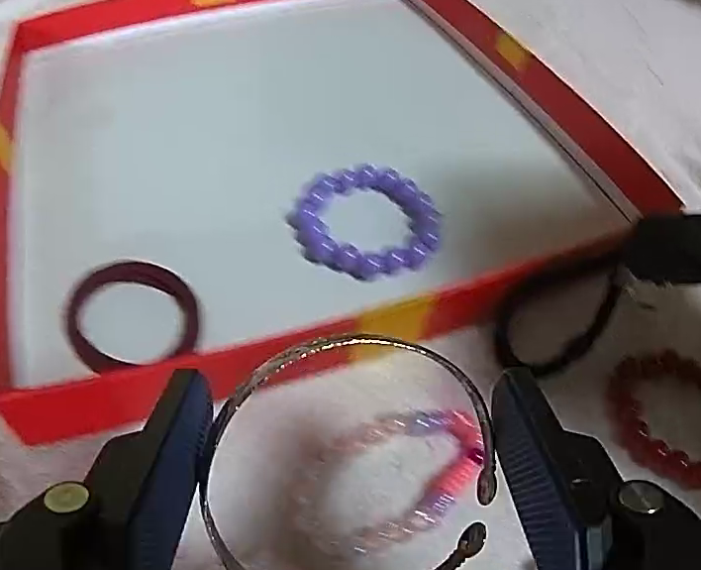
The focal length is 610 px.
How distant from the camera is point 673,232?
0.496 ft

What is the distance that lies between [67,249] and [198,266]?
5.6 centimetres

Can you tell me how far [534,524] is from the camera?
9.2cm

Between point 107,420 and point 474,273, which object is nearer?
point 107,420

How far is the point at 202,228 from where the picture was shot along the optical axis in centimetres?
23.5

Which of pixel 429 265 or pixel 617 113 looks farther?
pixel 617 113

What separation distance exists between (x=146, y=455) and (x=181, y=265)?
0.464 feet

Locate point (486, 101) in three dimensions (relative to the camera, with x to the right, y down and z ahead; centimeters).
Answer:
(7.3, -9.7, 30.9)

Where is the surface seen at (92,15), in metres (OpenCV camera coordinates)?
(-0.159, -0.161, 0.321)

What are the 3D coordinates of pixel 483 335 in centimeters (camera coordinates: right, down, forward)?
(4.8, 1.9, 21.5)

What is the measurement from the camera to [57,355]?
19.3cm

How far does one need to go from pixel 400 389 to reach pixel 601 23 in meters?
0.369

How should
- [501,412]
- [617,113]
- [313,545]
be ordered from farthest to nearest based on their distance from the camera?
[617,113]
[313,545]
[501,412]

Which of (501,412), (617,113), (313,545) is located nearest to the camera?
(501,412)

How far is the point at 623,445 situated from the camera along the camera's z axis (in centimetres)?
18.8

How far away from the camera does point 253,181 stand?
0.254m

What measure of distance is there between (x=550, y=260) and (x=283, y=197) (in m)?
0.110

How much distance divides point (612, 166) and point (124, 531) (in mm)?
257

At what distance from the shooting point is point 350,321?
0.594ft

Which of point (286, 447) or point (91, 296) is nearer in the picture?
point (286, 447)

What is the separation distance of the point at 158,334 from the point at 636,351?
0.573ft

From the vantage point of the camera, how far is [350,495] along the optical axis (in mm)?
176

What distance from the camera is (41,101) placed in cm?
29.1
